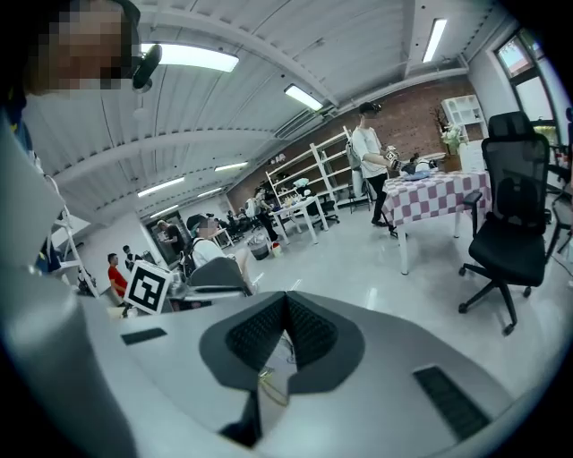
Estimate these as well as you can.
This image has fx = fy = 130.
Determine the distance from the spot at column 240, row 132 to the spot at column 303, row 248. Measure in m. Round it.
~3.2m
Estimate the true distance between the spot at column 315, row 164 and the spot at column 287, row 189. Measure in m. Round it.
~1.5m
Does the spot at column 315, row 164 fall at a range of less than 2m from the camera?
No
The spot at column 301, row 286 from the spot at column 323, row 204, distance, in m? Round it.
~2.1m
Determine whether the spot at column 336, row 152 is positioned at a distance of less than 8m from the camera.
Yes
